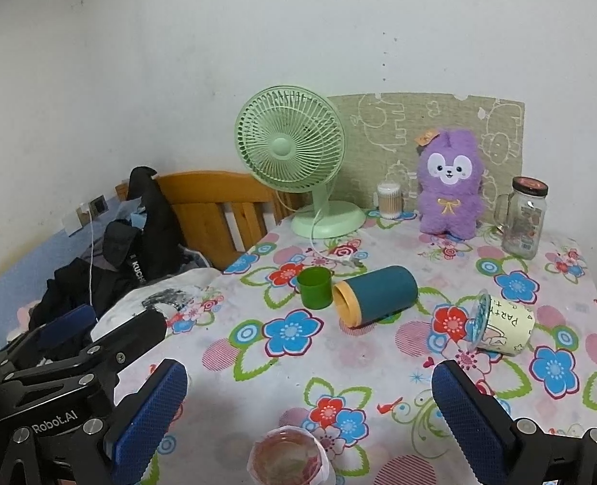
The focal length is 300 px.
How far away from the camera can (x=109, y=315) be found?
24.75 inches

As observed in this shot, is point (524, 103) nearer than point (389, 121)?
Yes

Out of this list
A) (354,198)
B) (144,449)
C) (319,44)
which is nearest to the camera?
(144,449)

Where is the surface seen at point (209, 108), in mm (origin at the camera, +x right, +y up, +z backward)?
(-271, 417, -816)

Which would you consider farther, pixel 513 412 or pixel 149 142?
pixel 149 142

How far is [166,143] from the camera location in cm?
97.4

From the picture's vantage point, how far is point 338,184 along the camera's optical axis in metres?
0.75

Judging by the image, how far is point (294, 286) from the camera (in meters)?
0.50

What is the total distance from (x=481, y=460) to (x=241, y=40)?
88.2 centimetres

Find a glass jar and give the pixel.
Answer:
(525,221)

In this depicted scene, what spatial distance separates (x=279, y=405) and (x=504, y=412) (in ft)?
0.95

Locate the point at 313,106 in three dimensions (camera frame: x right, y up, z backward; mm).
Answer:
(24, 239, -480)

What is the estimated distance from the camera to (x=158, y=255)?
99.2 cm

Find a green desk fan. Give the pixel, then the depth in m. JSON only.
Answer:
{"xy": [294, 151], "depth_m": 0.519}

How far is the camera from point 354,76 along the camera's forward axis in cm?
59.0

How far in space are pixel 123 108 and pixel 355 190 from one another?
1011 millimetres

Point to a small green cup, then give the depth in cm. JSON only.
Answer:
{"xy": [313, 287], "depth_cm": 42.0}

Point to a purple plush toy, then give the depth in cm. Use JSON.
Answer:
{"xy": [450, 180], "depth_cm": 51.4}

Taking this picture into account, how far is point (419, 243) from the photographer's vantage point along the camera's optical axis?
55.1cm

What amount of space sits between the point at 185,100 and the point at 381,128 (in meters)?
0.63

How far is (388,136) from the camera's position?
624 mm
